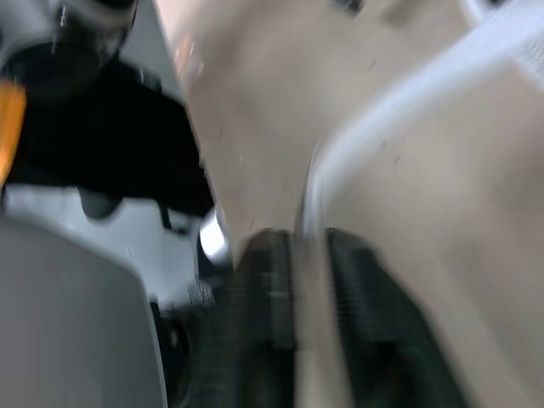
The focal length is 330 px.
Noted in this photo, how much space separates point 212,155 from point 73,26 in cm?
12.8

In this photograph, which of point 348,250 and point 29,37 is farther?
point 29,37

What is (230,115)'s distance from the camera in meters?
0.232

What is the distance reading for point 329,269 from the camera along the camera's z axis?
0.078m

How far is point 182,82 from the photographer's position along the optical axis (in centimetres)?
27.9

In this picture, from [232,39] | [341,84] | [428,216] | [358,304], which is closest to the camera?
[358,304]

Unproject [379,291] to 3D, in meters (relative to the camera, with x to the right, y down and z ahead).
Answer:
(0.022, 0.017, 0.069)

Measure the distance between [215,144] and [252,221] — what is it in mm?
69

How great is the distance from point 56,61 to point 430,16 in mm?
242

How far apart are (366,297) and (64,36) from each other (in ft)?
0.863

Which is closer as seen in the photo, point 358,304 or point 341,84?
point 358,304

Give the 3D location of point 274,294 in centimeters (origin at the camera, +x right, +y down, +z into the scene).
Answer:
(0.0, 1.7, 6.7)

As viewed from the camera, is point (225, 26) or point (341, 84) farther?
point (225, 26)

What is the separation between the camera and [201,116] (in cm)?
25.3

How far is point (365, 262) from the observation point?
0.248ft

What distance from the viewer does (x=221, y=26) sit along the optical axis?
0.256 metres

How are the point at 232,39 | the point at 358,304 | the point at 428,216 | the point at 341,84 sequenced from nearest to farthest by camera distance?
the point at 358,304, the point at 428,216, the point at 341,84, the point at 232,39

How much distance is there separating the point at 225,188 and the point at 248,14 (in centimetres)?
12.9

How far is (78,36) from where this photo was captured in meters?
0.230

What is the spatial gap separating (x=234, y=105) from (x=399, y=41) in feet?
0.372

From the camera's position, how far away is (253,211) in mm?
203

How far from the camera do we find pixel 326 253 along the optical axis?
0.082 meters

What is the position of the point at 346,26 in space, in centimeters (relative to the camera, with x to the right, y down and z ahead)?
(4.1, -10.1, 18.4)
